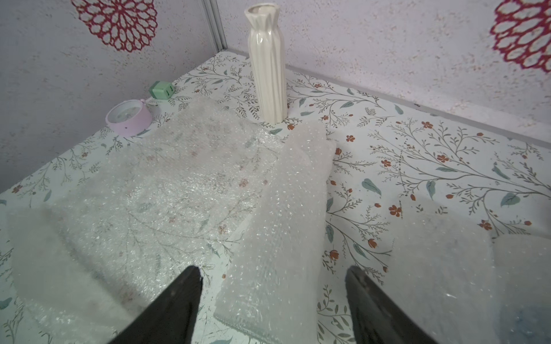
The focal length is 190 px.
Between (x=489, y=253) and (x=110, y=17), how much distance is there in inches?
29.85

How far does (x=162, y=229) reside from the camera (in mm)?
302

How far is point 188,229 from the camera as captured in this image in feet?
0.974

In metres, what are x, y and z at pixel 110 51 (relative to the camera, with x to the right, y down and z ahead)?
(-0.400, -0.268, 0.472)

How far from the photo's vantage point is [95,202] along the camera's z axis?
0.344 metres

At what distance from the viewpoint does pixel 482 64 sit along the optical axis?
13.28 inches

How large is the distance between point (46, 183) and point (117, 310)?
0.324 meters

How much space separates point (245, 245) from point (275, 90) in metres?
0.260

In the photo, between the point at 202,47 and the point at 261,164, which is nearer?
the point at 261,164

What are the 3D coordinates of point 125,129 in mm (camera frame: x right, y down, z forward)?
(-325, -80, 423)

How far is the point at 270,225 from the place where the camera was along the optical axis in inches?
8.18

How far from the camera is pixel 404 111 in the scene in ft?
1.284

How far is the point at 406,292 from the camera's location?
176mm

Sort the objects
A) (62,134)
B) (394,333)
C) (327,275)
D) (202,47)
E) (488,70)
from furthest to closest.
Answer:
(202,47), (62,134), (488,70), (327,275), (394,333)

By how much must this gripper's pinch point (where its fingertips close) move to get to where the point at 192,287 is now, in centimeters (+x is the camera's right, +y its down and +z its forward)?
(-3.7, 0.0, -0.8)

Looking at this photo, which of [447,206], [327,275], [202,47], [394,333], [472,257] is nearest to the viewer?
[394,333]

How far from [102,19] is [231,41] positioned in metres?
0.340

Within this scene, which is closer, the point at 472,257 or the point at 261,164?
the point at 472,257

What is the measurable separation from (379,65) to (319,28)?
164 millimetres

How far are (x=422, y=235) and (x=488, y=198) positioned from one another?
17.3 cm

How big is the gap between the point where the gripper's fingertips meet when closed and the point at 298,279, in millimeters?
97

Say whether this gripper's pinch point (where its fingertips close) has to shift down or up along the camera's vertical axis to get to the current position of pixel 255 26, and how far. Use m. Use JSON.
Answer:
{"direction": "up", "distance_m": 0.247}

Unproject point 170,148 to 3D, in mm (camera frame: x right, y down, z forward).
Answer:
(-215, -39, 401)

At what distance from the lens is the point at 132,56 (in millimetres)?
508

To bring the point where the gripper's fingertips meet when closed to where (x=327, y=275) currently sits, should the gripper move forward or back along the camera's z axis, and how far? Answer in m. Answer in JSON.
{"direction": "forward", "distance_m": 0.147}

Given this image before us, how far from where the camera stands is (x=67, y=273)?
0.278 meters

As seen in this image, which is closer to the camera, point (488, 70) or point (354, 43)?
point (488, 70)
